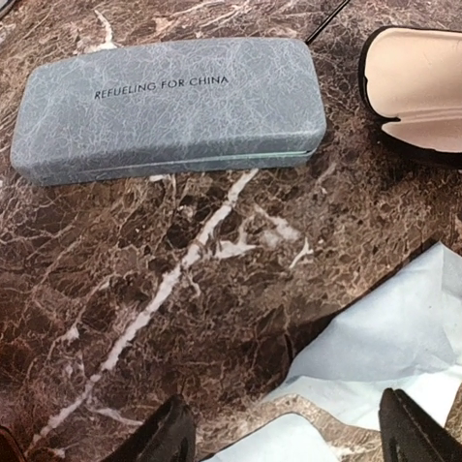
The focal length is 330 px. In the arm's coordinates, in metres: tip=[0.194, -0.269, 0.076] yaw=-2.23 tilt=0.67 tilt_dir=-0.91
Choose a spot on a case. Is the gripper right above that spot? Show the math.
Case: at (442, 89)
Going straight down, the gripper lands at: (261, 372)
Error right in the picture ≈ 0.122 m
Error up in the picture ≈ 0.172 m
Picture right, in the arm's axes = (cos(yaw), sin(yaw)) = (cos(-2.23), sin(-2.23)) = (-0.612, -0.790)
Picture up, in the arm's axes = (-sin(yaw), cos(yaw)) = (0.790, -0.612)
Move = error right * picture right + error up * picture up = 0.122 * (-0.612, -0.790) + 0.172 * (0.790, -0.612) = (0.061, -0.202) m
New position = tip + move = (0.194, -0.269) + (0.061, -0.202) = (0.255, -0.471) m
Length of the move = sqrt(0.061^2 + (-0.202)^2) = 0.211 m
Lined up (within 0.02 m)? 0.211 >= 0.02, so no
